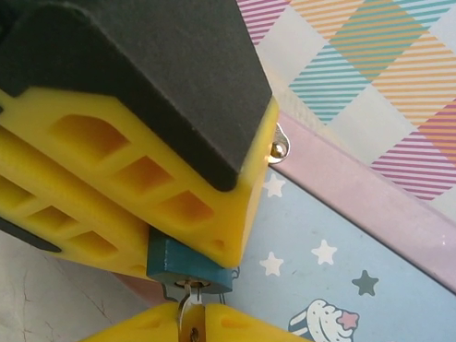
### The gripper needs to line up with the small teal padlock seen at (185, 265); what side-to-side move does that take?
left by 2 mm

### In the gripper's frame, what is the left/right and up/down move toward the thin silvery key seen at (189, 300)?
left by 1 mm, then up by 10 mm

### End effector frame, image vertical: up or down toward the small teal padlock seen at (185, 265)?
up

